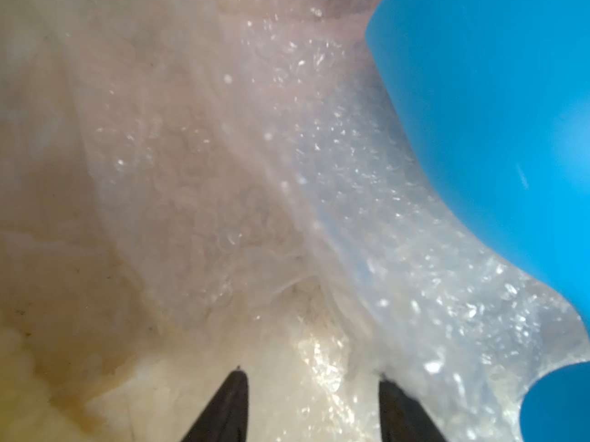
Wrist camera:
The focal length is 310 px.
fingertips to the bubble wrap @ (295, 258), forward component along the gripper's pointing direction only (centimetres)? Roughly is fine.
5 centimetres
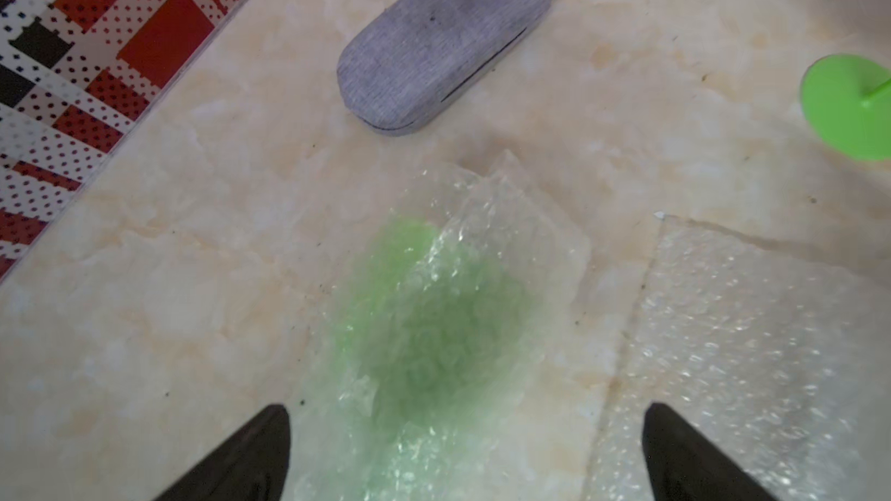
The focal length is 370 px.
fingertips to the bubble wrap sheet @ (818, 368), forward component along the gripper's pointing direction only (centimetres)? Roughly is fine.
9 centimetres
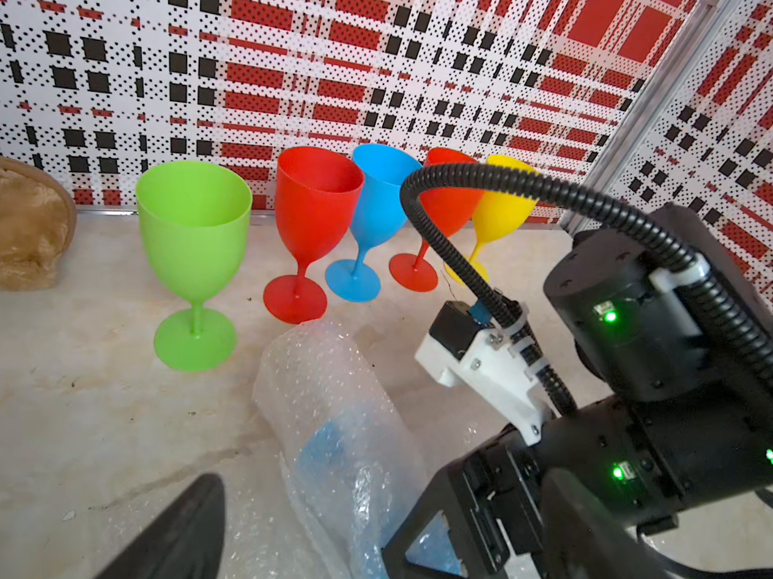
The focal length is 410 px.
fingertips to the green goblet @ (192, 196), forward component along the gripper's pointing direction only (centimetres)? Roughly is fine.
27 centimetres
